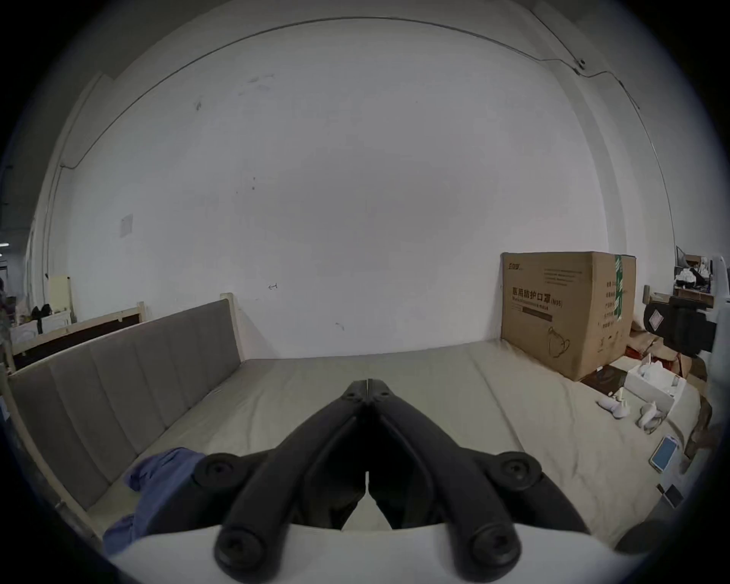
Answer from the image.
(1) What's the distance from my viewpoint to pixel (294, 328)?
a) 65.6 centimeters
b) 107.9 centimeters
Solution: b
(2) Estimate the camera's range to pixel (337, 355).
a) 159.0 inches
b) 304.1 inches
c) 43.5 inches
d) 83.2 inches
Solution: c
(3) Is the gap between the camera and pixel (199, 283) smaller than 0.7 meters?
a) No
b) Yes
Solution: a
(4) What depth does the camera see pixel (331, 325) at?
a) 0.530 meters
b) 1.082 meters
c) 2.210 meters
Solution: b
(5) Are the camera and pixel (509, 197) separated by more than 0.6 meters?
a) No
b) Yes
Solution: b
